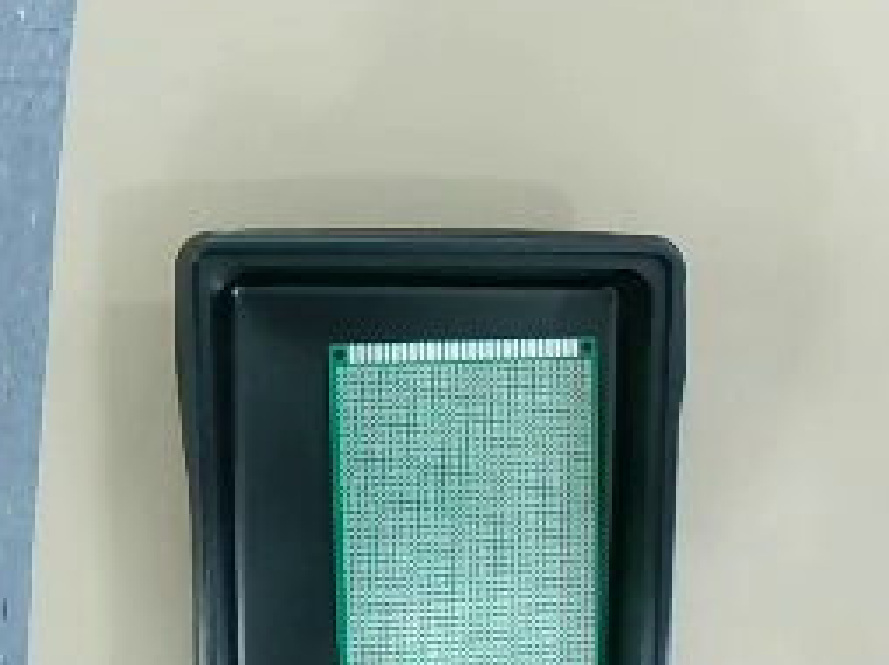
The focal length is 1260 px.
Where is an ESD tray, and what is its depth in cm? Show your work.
Position in the image: (215, 568)
Edges: (194, 563), (673, 563)
Apparent size = 673 - 194 = 479 px
Physical size ≈ 13.3 cm
Distance = focal length * physical size / apparent size = 1260 * 13.3 / 479 = 35.0 cm
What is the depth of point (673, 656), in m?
0.38
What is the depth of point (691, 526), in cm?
37.8
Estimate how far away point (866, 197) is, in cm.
36.6
